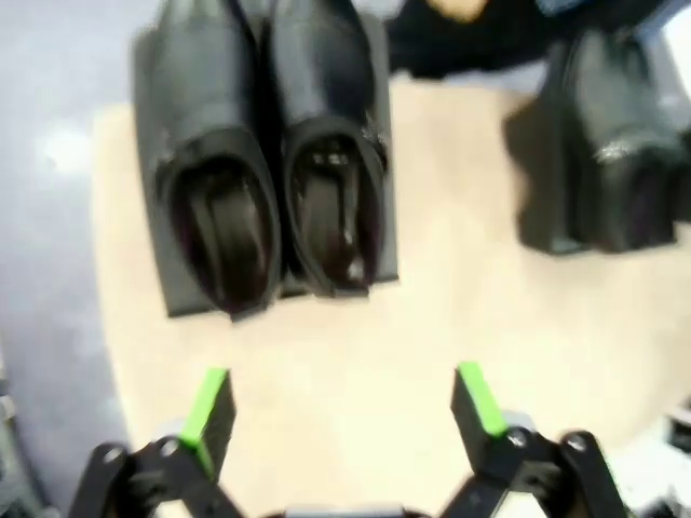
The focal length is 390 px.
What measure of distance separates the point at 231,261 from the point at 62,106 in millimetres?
1375

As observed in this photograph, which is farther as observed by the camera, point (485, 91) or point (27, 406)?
point (27, 406)

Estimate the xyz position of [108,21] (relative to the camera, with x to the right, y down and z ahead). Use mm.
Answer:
(-897, -927, 1082)

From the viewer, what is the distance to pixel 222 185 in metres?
0.23

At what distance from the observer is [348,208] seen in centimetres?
25.6

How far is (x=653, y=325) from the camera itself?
539 millimetres

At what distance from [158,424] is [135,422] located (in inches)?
1.04

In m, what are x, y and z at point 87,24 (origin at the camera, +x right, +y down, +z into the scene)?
(-0.992, -0.931, 1.066)

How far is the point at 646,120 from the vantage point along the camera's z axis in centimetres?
30.4

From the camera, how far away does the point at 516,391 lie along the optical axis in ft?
1.53

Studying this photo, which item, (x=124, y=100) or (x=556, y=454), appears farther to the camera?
(x=124, y=100)

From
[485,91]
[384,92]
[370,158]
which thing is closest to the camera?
[370,158]

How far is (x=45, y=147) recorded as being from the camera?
1.06m

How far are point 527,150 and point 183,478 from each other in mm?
462

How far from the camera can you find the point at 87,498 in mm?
71

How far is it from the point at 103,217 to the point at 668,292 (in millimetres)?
883

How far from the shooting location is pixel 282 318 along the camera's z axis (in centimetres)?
39.4

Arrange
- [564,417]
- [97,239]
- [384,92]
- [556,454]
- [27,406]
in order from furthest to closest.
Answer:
[27,406], [564,417], [97,239], [384,92], [556,454]

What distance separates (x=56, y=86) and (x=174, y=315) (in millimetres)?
1375

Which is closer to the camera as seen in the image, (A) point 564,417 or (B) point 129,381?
(B) point 129,381

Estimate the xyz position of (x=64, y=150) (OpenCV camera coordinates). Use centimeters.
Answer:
(-97.9, -40.0, 107.8)

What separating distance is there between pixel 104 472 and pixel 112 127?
1.263 feet

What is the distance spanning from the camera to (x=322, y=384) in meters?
0.41
